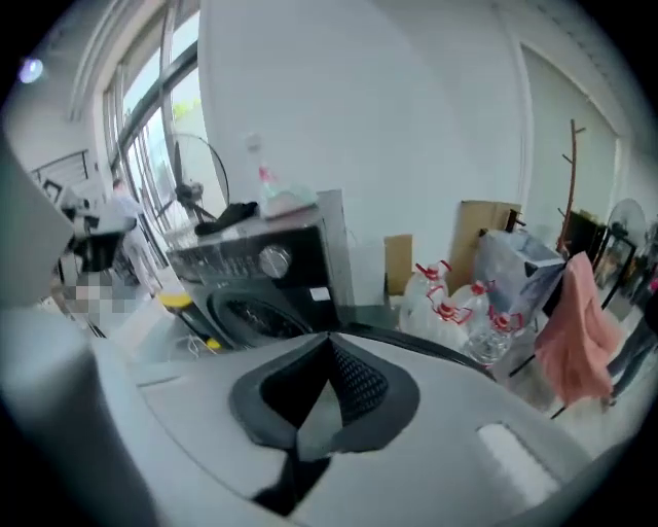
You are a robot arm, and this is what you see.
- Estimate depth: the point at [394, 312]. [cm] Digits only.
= 103.3
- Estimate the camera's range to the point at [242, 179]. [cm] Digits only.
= 95.1
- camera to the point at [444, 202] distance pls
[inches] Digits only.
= 32.6
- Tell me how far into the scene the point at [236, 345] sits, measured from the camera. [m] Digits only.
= 0.595
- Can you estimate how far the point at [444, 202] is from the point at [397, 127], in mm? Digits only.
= 537
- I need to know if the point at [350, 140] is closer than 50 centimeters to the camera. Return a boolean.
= false
